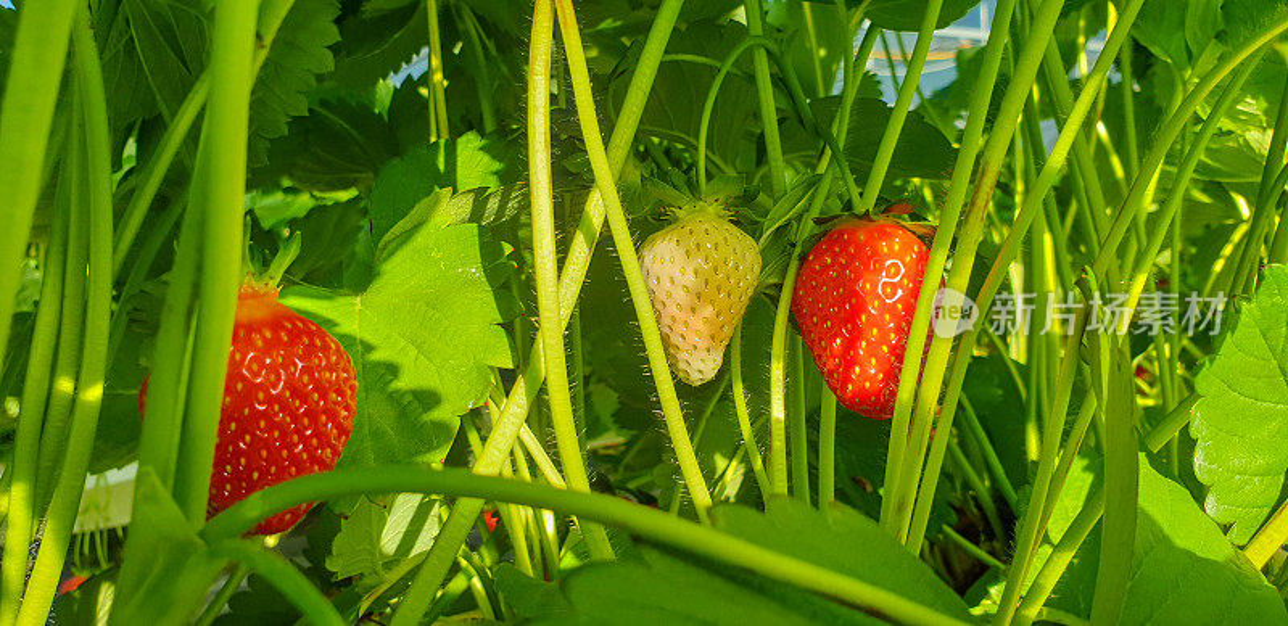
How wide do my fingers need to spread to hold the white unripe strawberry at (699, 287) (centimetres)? 1.9 centimetres
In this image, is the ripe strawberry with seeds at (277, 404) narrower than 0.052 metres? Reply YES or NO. YES.
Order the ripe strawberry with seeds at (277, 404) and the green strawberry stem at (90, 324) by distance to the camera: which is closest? The green strawberry stem is in front.
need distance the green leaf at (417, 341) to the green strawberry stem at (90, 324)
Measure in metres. ~0.063 metres
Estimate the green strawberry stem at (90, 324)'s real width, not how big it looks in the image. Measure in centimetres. Around 0.3 centimetres across.
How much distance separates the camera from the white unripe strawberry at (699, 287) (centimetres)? That's 21.8 centimetres.
